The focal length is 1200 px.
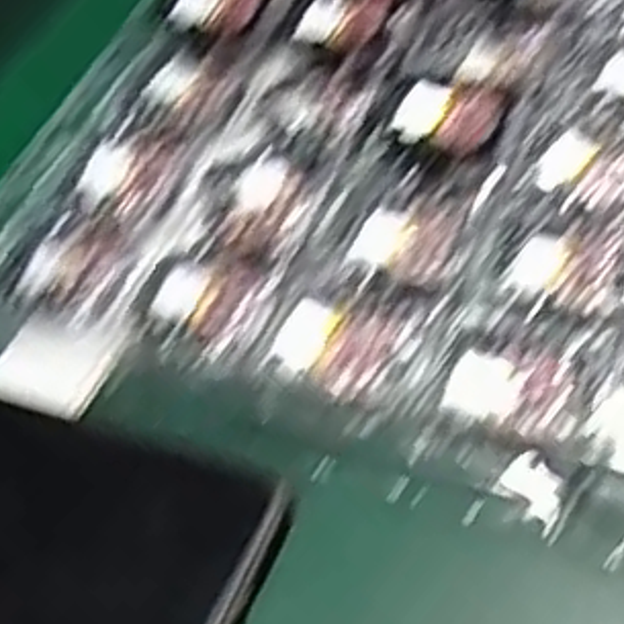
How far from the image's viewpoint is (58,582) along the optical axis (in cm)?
36.1

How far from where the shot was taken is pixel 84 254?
0.43m

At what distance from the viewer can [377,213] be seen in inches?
16.68

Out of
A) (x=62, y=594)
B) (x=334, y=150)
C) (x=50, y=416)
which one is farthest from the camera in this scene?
(x=334, y=150)

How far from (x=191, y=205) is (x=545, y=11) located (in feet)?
0.53

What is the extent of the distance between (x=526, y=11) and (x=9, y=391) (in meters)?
0.24

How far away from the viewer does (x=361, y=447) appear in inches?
14.60

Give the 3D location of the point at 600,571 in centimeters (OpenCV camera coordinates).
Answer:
(8.3, 7.5, 34.2)

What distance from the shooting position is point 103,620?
353 millimetres

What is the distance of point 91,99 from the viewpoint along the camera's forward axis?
19.18 inches

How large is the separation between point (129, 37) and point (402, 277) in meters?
0.18

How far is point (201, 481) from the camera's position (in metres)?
0.38

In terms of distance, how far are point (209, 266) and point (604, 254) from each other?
0.13 metres

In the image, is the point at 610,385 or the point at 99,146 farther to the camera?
the point at 99,146

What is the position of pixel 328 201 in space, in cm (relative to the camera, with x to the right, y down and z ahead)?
(0.6, -3.9, 42.7)

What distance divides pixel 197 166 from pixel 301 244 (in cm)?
6.1

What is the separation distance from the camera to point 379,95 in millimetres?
449

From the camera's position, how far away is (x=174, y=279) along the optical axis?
42.0cm

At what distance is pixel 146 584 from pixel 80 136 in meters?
0.19

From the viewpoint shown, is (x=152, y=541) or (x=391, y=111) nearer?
(x=152, y=541)

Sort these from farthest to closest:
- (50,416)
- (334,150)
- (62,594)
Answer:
(334,150) → (50,416) → (62,594)

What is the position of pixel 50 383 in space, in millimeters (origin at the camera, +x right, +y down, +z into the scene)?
(-84, 23, 401)

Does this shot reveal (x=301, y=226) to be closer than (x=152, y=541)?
No
